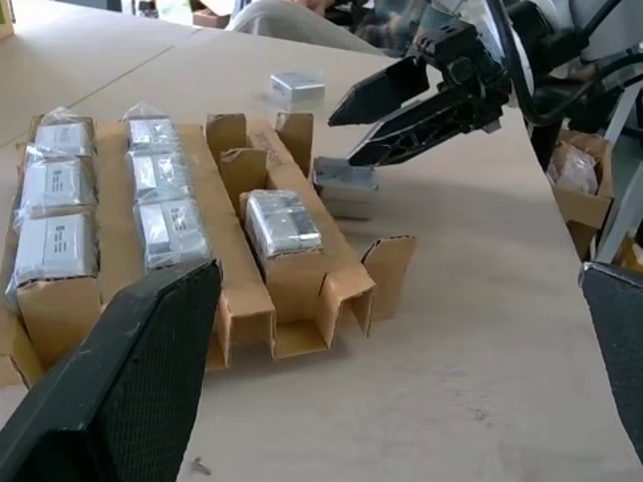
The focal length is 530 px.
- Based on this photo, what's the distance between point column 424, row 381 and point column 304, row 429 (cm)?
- 5.8cm
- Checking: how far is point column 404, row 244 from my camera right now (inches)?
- 9.0in
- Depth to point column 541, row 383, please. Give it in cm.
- 22.9cm
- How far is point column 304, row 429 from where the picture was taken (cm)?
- 19.7cm
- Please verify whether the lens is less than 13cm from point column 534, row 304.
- No
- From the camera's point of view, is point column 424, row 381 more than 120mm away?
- Yes
